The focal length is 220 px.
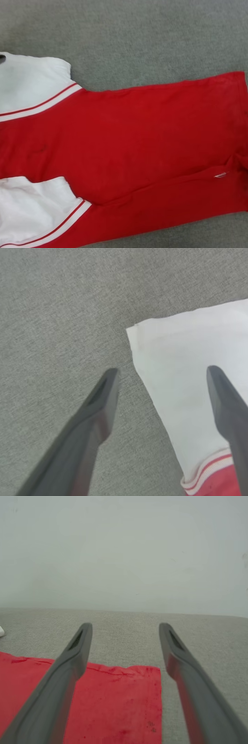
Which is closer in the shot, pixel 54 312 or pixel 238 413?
pixel 238 413

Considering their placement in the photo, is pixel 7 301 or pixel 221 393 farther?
pixel 7 301

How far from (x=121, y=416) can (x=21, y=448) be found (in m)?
0.084

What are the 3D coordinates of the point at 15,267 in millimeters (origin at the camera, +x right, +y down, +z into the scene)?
(-88, -86, 194)

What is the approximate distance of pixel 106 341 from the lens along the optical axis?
0.571 ft

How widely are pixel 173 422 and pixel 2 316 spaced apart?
16.1 cm

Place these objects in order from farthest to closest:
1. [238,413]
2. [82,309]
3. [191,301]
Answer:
[82,309]
[191,301]
[238,413]

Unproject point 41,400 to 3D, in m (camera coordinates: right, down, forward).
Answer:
(-0.062, 0.022, 0.188)

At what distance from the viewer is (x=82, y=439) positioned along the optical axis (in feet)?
0.250

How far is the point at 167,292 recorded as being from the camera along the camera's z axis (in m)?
0.161

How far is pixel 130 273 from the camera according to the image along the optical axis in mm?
168

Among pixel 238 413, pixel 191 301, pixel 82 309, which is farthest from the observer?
pixel 82 309

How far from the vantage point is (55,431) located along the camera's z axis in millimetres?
187

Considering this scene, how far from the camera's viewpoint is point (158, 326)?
0.163 metres

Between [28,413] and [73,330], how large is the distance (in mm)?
75

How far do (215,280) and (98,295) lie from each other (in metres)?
0.092

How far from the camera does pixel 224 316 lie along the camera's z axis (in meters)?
0.147

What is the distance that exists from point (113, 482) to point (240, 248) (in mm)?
208

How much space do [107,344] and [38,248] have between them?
0.100 meters

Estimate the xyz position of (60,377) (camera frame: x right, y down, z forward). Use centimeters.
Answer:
(-4.7, 0.4, 18.4)

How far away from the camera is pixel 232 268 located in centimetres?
14.9

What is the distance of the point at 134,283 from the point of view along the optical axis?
0.549 ft
